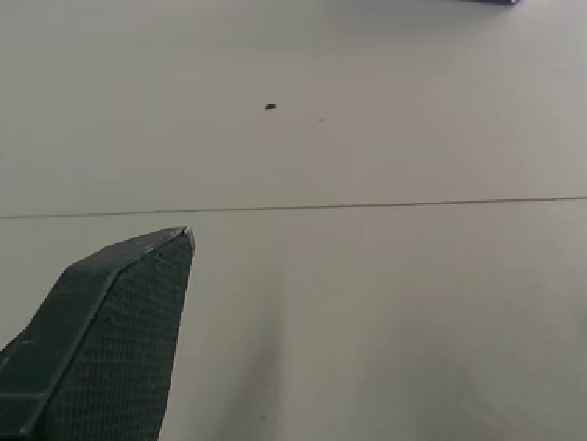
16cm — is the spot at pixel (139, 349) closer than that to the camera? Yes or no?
yes
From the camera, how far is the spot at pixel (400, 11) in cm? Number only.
33.2
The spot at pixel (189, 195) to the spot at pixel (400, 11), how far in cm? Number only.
19.9
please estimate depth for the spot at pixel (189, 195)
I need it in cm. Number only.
19.1
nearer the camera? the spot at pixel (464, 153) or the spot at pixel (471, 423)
spot at pixel (471, 423)
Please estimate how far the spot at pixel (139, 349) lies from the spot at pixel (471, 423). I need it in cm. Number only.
6.8
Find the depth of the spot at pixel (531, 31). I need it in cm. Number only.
28.8
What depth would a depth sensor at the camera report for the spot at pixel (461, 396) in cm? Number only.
12.1
